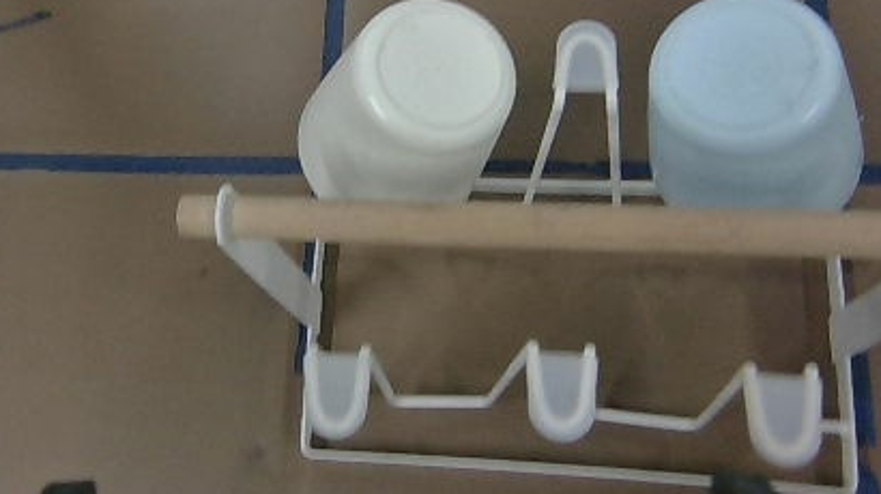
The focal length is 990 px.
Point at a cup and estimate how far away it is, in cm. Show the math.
Pixel: (402, 119)
Edges: (310, 99), (512, 99)
Apparent size = 512 - 310 = 202 px
Physical size ~ 7.2 cm
Distance from the camera = focal length * physical size / apparent size = 990 * 7.2 / 202 = 35.3 cm
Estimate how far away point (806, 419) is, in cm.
34.3
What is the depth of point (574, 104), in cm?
48.1
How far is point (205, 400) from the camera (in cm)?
46.6
